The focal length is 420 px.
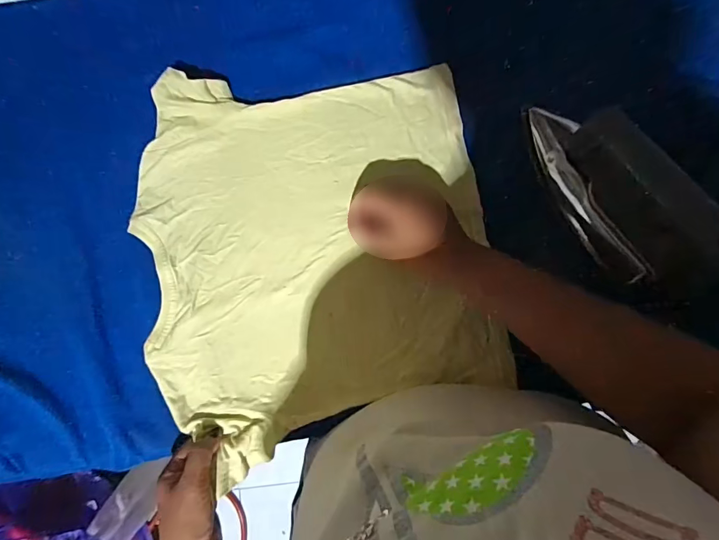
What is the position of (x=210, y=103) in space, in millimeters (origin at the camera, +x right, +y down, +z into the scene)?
(-159, -176, 431)

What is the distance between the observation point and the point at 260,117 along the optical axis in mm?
429

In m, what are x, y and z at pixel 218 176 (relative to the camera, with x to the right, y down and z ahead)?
(-0.152, -0.100, 0.438)

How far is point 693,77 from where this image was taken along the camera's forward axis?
1.380ft

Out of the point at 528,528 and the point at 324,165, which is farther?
the point at 324,165

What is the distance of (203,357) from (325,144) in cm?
25.5

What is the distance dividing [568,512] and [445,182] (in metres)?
0.324

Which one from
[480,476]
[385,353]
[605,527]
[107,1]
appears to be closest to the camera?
[605,527]

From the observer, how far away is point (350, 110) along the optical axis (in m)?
0.435

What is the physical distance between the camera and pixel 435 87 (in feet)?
1.427

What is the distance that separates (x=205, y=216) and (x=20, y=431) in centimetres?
30.9

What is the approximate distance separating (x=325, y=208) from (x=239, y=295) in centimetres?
12.7

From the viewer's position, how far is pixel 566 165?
0.432m

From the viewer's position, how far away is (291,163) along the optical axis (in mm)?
433

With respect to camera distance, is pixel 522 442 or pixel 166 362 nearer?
pixel 522 442

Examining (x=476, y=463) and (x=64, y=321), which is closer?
(x=476, y=463)

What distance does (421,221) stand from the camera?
381mm

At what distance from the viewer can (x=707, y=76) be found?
419 millimetres

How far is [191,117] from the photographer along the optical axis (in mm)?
435

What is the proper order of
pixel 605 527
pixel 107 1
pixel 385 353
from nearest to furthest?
pixel 605 527 → pixel 385 353 → pixel 107 1

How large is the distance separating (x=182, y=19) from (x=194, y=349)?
1.233 ft

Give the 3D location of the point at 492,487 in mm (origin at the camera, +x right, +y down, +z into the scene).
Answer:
(58, 96, 189)
